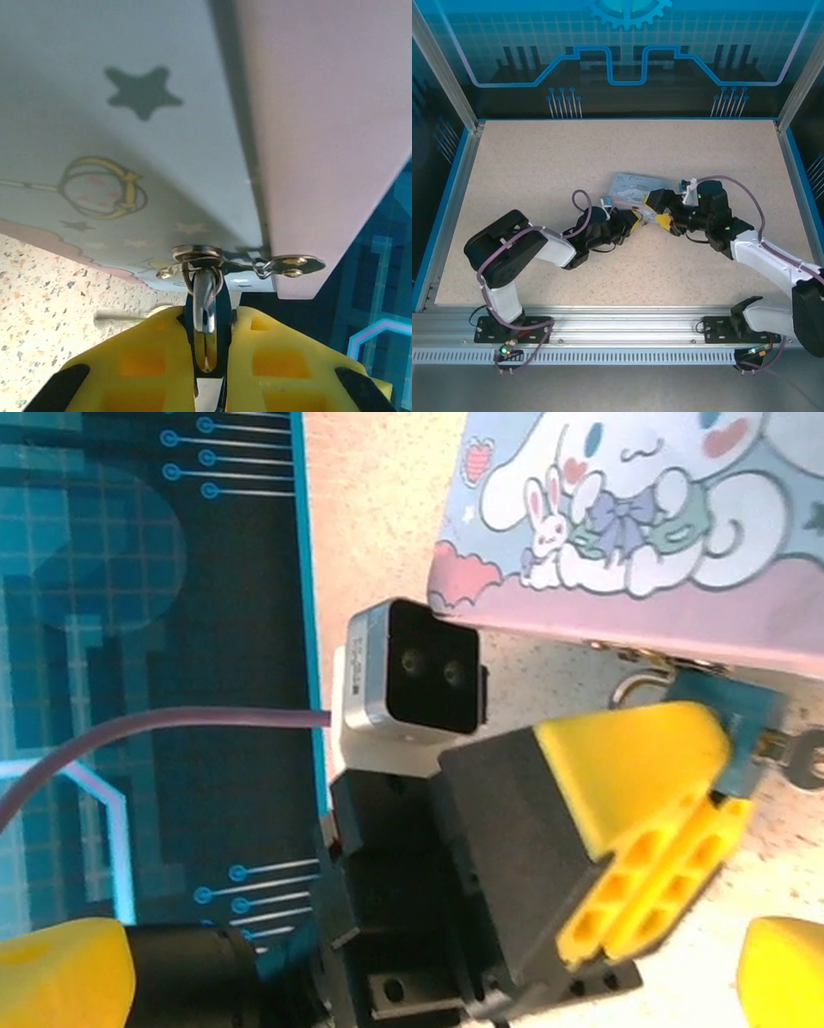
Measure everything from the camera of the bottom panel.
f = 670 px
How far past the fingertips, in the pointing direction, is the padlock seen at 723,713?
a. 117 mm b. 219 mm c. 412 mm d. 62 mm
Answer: d
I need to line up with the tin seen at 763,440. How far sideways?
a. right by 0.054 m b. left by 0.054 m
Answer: a
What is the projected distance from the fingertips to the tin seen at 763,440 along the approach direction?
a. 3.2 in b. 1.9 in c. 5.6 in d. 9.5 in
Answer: b
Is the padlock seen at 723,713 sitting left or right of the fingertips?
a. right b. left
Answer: a
